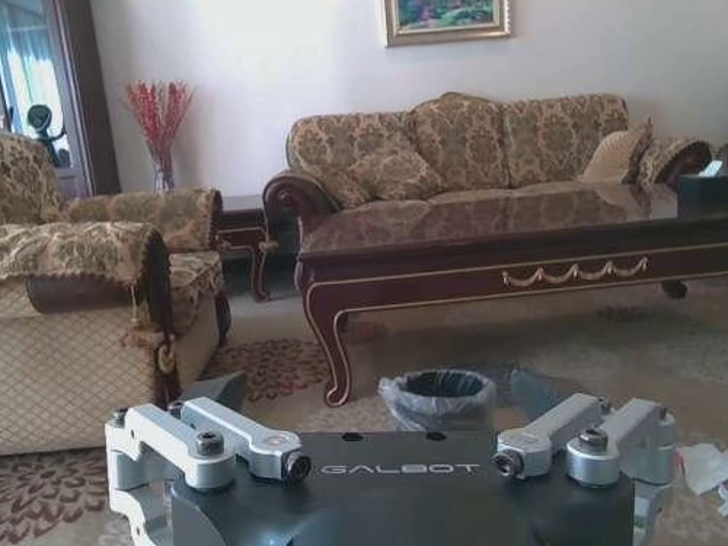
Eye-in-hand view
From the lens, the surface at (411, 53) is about 358 cm away.
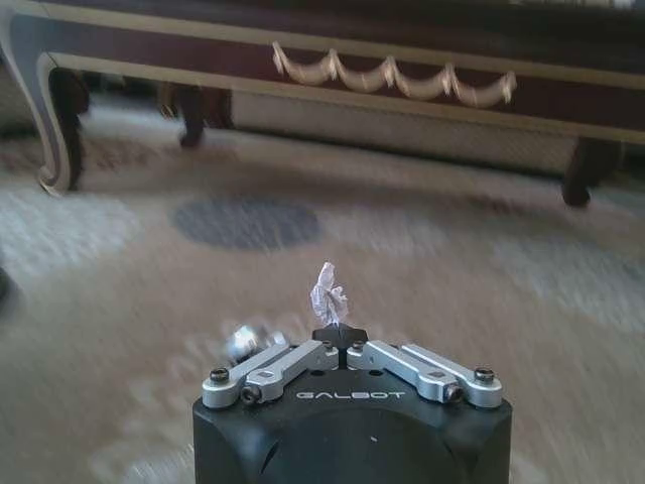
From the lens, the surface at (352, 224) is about 103 cm away.
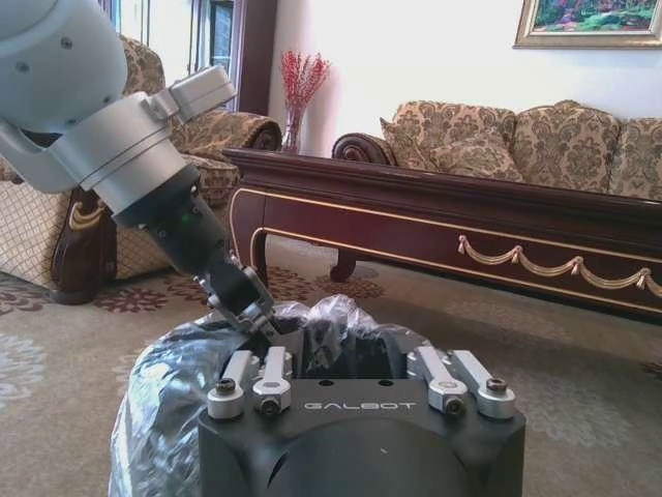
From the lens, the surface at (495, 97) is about 265 cm away.
